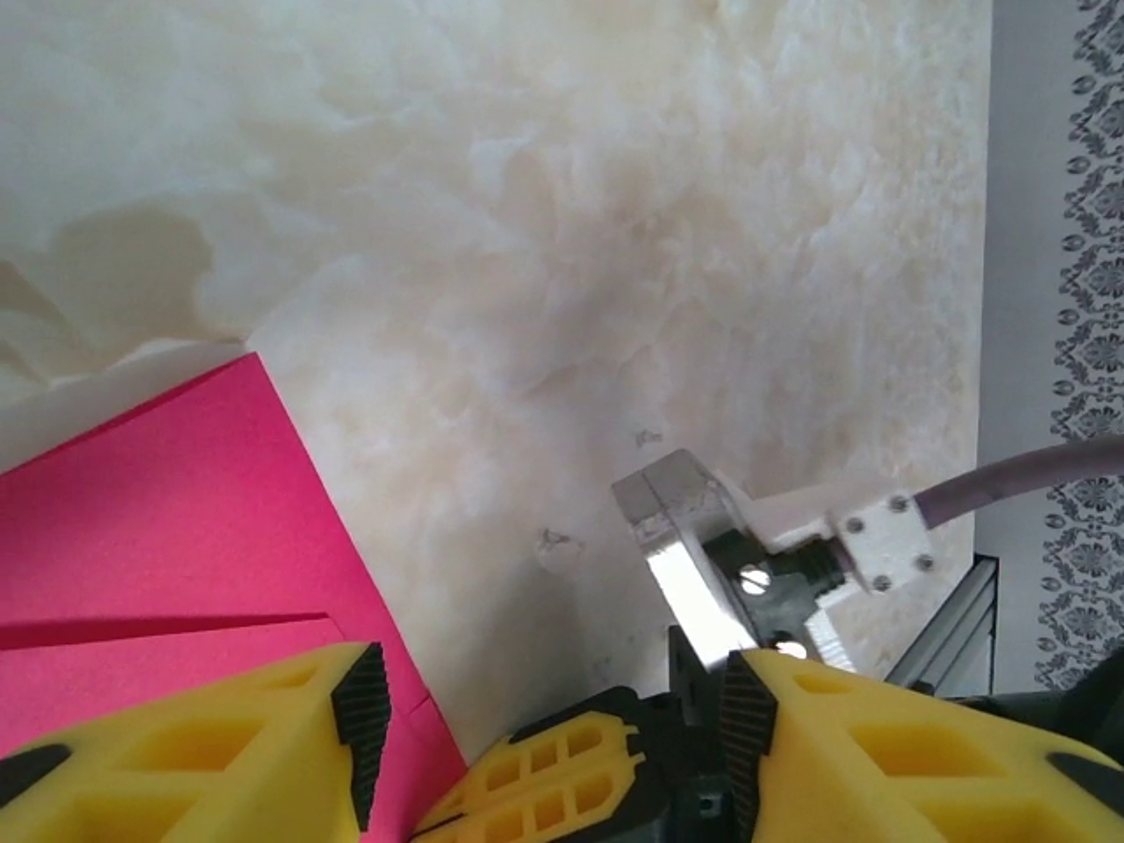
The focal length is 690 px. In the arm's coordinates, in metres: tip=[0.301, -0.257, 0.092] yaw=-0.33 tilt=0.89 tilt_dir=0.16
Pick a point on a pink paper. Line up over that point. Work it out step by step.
Pink paper: at (160, 529)
Where the gripper would land: (282, 566)
Offset right in the picture ≈ -0.024 m
Offset up in the picture ≈ 0.011 m
Picture right, in the arm's axes = (cos(yaw), sin(yaw)) = (cos(-0.33), sin(-0.33)) = (0.946, -0.324)
Picture up, in the arm's axes = (-sin(yaw), cos(yaw)) = (0.324, 0.946)
Move = offset right · picture right + offset up · picture up = -0.024 · (0.946, -0.324) + 0.011 · (0.324, 0.946) = (-0.019, 0.018) m
Target = tip + move = (0.301, -0.257) + (-0.019, 0.018) = (0.282, -0.239) m
Distance to move = √((-0.019)² + 0.018²) = 0.026 m
Lined up already (within 0.02 m)? 0.026 ≥ 0.02, so no
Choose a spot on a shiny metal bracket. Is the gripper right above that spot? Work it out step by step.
Shiny metal bracket: at (685, 529)
Where the gripper would land: (282, 566)
Offset right in the picture ≈ 0.055 m
Offset up in the picture ≈ 0.008 m
Picture right, in the arm's axes = (cos(yaw), sin(yaw)) = (cos(-0.33), sin(-0.33)) = (0.946, -0.324)
Picture up, in the arm's axes = (-sin(yaw), cos(yaw)) = (0.324, 0.946)
Move = offset right · picture right + offset up · picture up = 0.055 · (0.946, -0.324) + 0.008 · (0.324, 0.946) = (0.055, -0.010) m
Target = tip + move = (0.301, -0.257) + (0.055, -0.010) = (0.356, -0.267) m
Distance to move = √(0.055² + (-0.010)²) = 0.056 m
Lined up (within 0.02 m)? 0.056 ≥ 0.02, so no
